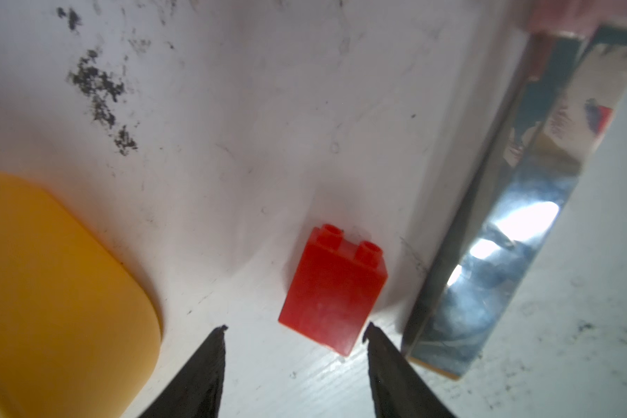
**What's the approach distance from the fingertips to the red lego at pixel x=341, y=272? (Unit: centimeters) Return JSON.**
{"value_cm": 0.6}

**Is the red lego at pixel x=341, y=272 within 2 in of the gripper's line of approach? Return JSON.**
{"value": true}

